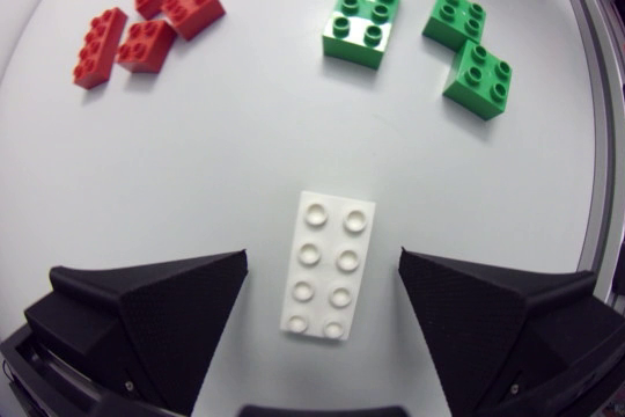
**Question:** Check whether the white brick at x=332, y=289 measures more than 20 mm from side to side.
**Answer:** Yes.

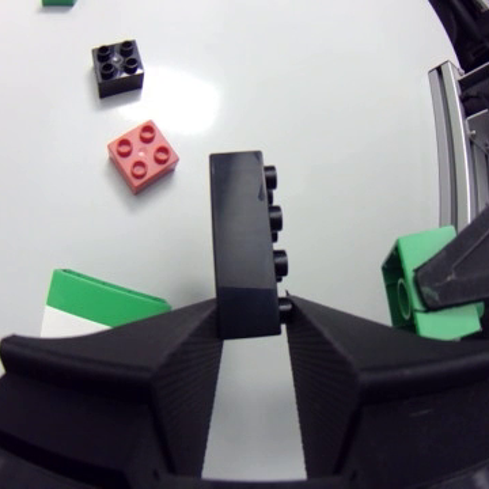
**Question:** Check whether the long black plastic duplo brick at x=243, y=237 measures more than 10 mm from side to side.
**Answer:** Yes.

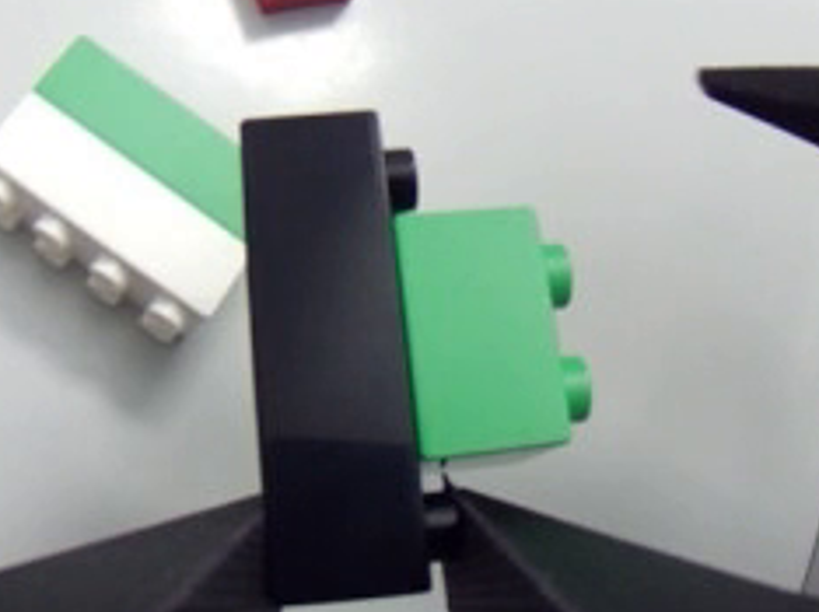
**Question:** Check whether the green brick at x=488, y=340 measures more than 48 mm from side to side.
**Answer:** No.

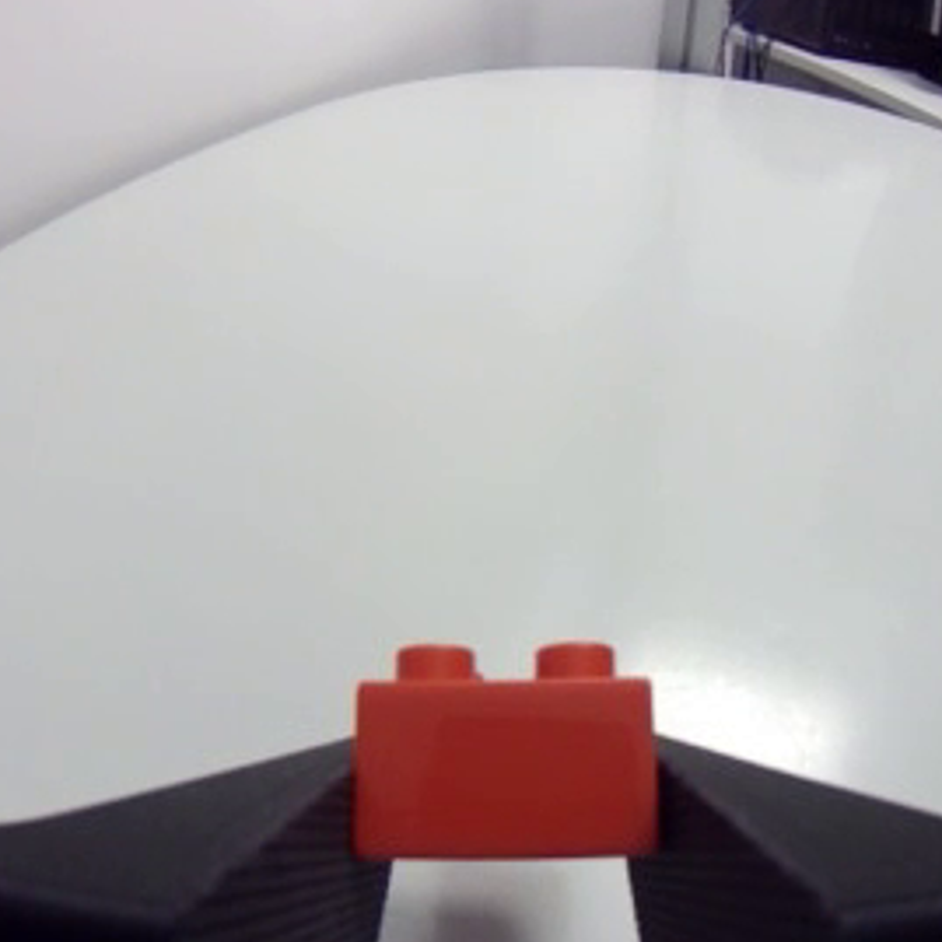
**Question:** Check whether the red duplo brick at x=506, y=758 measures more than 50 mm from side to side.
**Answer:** No.

